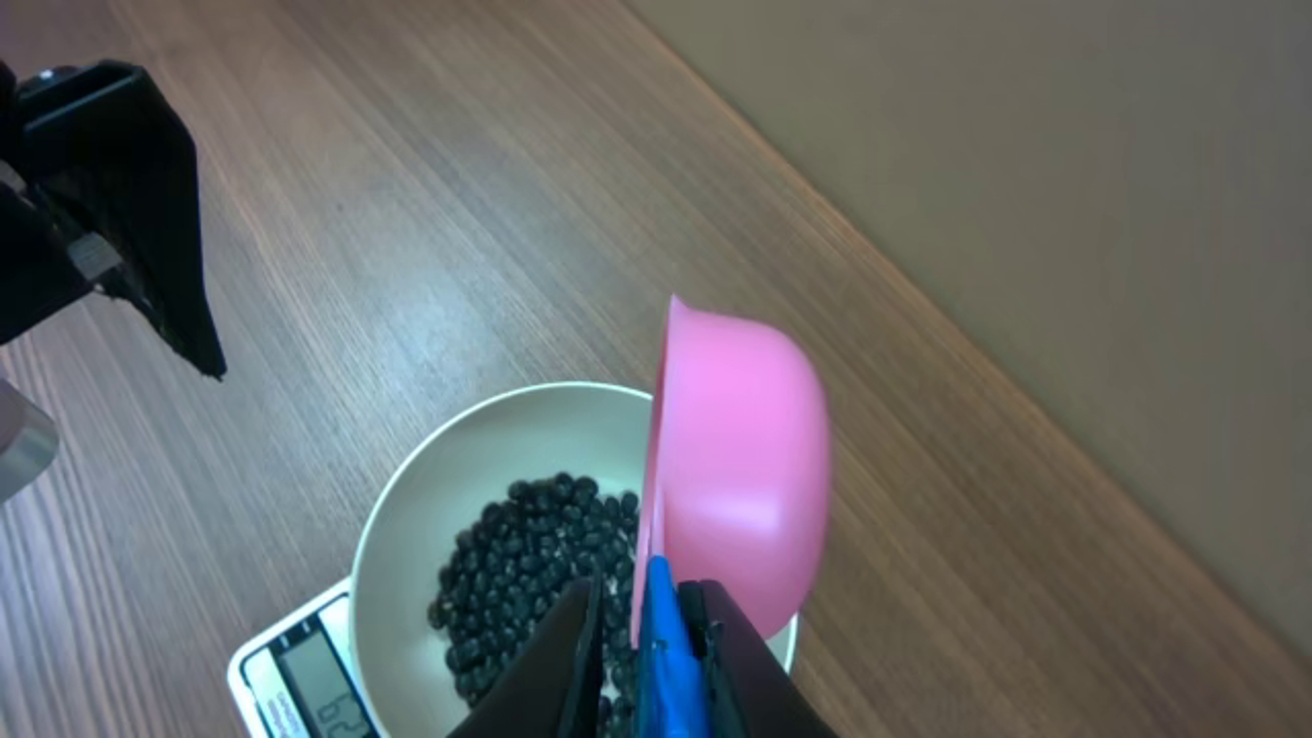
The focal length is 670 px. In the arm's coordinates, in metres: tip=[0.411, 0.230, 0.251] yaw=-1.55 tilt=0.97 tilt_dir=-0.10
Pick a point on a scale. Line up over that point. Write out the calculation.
Scale: pixel (294, 683)
Where the gripper would land: (648, 611)
Offset right in the image ≈ -0.118 m
Offset up in the image ≈ 0.009 m (as if seen from straight overhead; perspective puts the point's pixel below the landing spot)
Image right, in the arm's axes = (cos(yaw), sin(yaw)) = (cos(-1.55), sin(-1.55)) = (0.021, -1.000)
Image up, in the arm's axes = (-sin(yaw), cos(yaw)) = (1.000, 0.021)
Move = offset right · image right + offset up · image up = -0.118 · (0.021, -1.000) + 0.009 · (1.000, 0.021) = (0.007, 0.118) m
Goal = tip + move = (0.411, 0.230) + (0.007, 0.118) = (0.418, 0.348) m
Length of the move = √(0.007² + 0.118²) = 0.118 m
Lined up already (within 0.02 m)? 0.118 ≥ 0.02, so no
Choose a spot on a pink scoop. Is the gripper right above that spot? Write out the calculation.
Pink scoop: pixel (712, 536)
Where the gripper would land: (648, 611)
Offset right in the image ≈ 0.013 m
Offset up in the image ≈ 0.016 m
Image right, in the arm's axes = (cos(yaw), sin(yaw)) = (cos(-1.55), sin(-1.55)) = (0.021, -1.000)
Image up, in the arm's axes = (-sin(yaw), cos(yaw)) = (1.000, 0.021)
Move = offset right · image right + offset up · image up = 0.013 · (0.021, -1.000) + 0.016 · (1.000, 0.021) = (0.016, -0.013) m
Goal = tip + move = (0.411, 0.230) + (0.016, -0.013) = (0.427, 0.217) m
Length of the move = √(0.016² + (-0.013)²) = 0.021 m
Lined up (within 0.02 m)? 0.021 ≥ 0.02, so no
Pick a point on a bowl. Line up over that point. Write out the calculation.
Bowl: pixel (566, 427)
Where the gripper would land: (648, 611)
Offset right in the image ≈ -0.008 m
Offset up in the image ≈ 0.116 m
Image right, in the arm's axes = (cos(yaw), sin(yaw)) = (cos(-1.55), sin(-1.55)) = (0.021, -1.000)
Image up, in the arm's axes = (-sin(yaw), cos(yaw)) = (1.000, 0.021)
Move = offset right · image right + offset up · image up = -0.008 · (0.021, -1.000) + 0.116 · (1.000, 0.021) = (0.116, 0.010) m
Goal = tip + move = (0.411, 0.230) + (0.116, 0.010) = (0.527, 0.240) m
Length of the move = √(0.116² + 0.010²) = 0.116 m
Lined up already (within 0.02 m)? 0.116 ≥ 0.02, so no
